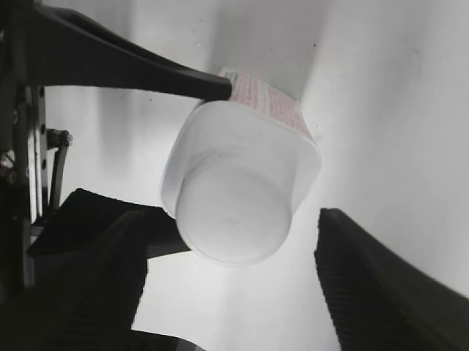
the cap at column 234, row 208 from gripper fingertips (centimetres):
1.1
